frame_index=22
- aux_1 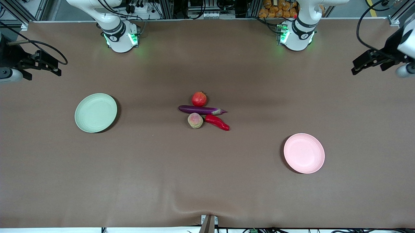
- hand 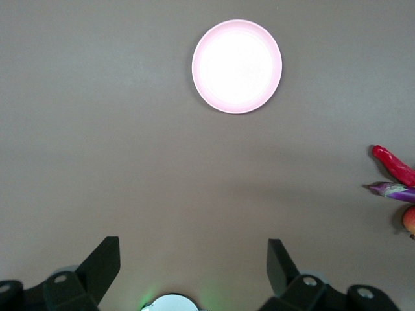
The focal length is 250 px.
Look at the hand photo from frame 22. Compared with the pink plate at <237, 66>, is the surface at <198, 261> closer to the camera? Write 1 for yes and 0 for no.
0
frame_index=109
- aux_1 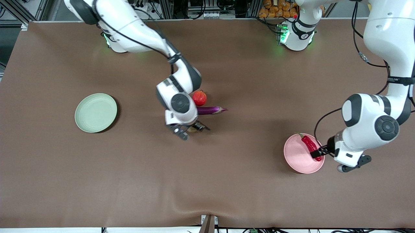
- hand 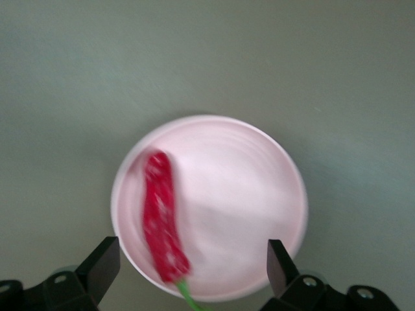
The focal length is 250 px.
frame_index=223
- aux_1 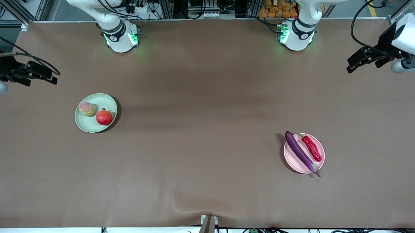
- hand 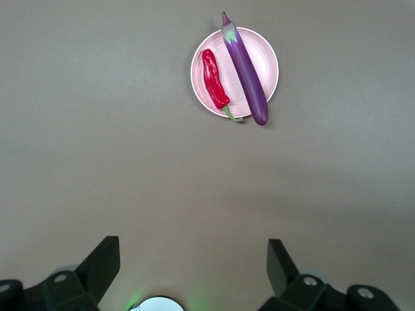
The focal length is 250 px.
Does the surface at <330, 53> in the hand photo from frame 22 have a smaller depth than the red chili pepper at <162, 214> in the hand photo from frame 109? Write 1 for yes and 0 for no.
0
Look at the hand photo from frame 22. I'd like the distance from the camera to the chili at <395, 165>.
587 millimeters
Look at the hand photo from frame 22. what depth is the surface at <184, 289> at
692 millimeters
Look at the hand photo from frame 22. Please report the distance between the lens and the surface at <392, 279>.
669 millimeters
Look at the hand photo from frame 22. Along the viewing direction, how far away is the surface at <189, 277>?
684 millimeters
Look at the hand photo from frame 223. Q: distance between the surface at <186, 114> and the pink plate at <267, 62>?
227 millimeters
